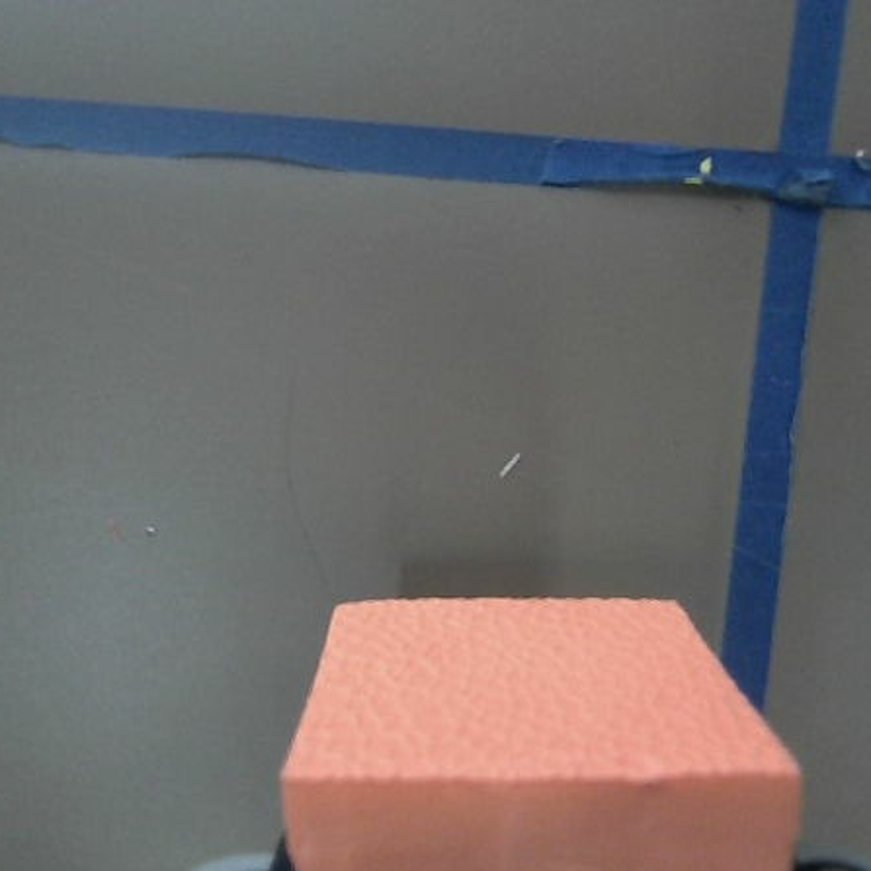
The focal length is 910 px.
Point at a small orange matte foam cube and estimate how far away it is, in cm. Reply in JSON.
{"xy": [512, 766], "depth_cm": 11.0}
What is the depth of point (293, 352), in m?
0.181
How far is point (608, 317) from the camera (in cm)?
18.0
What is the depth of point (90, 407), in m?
0.183
